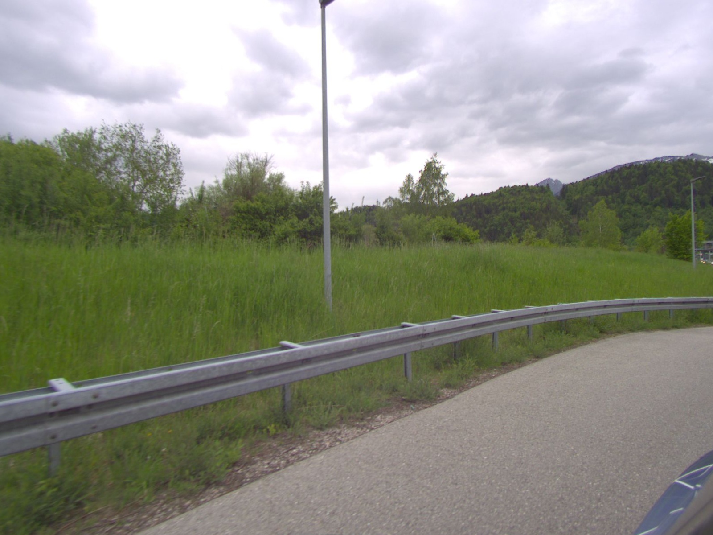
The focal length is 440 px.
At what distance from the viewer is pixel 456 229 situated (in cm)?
2854

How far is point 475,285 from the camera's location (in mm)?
11948

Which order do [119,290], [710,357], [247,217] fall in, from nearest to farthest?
1. [119,290]
2. [710,357]
3. [247,217]

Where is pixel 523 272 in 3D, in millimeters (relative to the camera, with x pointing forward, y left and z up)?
(14914, -5506, -162)

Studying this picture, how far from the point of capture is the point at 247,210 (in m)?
15.4

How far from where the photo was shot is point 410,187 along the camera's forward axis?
50.3 metres

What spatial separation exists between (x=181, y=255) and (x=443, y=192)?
43657 millimetres

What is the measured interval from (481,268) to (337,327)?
23.3 feet

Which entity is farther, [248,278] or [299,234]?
[299,234]

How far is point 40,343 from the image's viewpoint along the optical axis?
4.70 m

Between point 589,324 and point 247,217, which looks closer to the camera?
point 589,324

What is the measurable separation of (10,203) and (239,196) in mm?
7912

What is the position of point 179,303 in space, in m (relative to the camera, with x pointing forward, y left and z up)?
(6.51, 2.65, -0.52)

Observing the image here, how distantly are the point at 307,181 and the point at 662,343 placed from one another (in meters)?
12.3

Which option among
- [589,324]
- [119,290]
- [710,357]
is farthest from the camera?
[589,324]

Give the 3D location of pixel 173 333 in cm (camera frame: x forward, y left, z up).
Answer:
(577, 244, -85)

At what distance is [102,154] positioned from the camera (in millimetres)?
14436

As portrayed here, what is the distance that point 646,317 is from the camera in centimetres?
1201

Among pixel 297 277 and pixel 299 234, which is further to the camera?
pixel 299 234

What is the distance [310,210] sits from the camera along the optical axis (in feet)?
55.4

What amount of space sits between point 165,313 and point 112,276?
1165mm

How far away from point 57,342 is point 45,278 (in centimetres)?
113

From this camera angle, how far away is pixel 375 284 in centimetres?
1038
